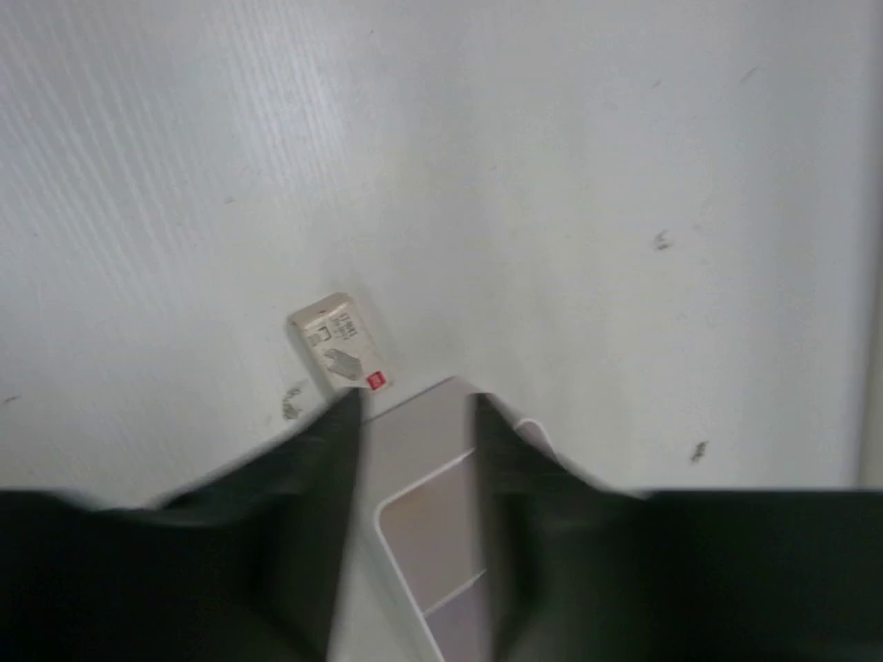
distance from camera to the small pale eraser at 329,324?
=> 26.6 centimetres
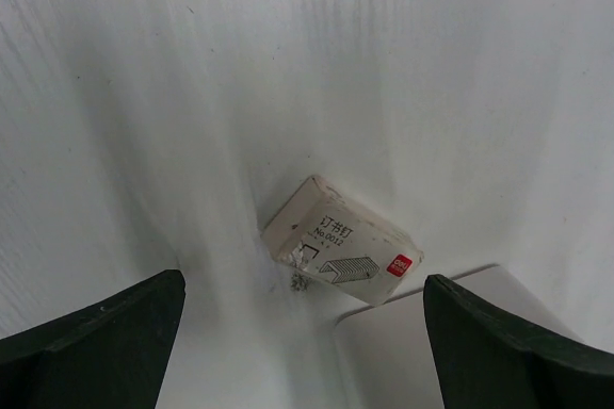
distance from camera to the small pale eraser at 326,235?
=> 14.2 centimetres
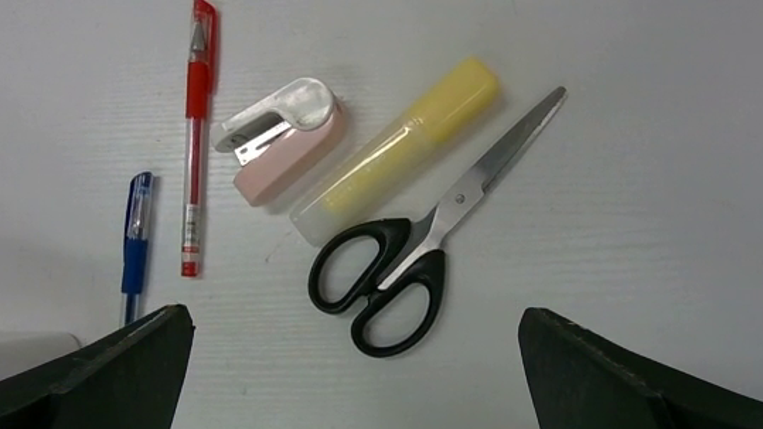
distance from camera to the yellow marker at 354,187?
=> 26.6 centimetres
